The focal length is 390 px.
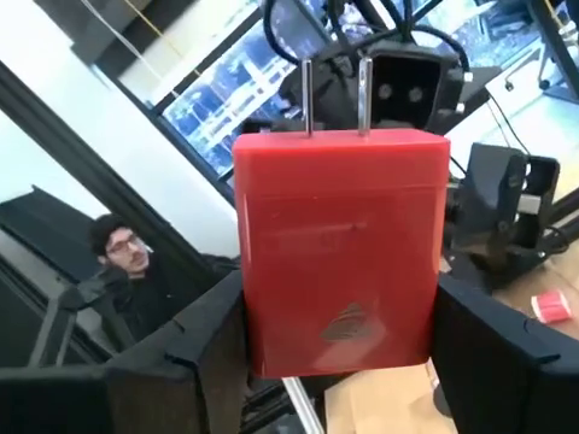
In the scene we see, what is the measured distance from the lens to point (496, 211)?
0.660 ft

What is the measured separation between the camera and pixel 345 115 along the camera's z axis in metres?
0.30

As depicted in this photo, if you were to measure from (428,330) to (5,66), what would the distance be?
2.003 feet

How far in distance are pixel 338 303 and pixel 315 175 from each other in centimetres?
2.9

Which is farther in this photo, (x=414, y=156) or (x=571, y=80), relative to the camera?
(x=571, y=80)

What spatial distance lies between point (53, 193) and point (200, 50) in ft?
4.55

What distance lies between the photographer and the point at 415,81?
0.756 feet

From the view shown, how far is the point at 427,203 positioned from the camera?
8.0cm

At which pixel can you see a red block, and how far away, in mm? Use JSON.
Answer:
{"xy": [343, 246], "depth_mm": 82}

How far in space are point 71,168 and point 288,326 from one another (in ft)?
1.74

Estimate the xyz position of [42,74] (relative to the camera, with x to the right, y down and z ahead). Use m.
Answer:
(-1.662, -0.965, 2.681)

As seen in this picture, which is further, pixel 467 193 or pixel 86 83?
pixel 86 83

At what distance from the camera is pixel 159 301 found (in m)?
1.41

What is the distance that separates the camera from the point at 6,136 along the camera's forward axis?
2.60 meters

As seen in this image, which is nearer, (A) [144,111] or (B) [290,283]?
(B) [290,283]

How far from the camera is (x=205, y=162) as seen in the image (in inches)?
120.63

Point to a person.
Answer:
[126, 261]

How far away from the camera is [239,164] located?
0.08 m

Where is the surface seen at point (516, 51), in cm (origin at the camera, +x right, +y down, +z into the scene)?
(161.4, -117.6, 267.3)
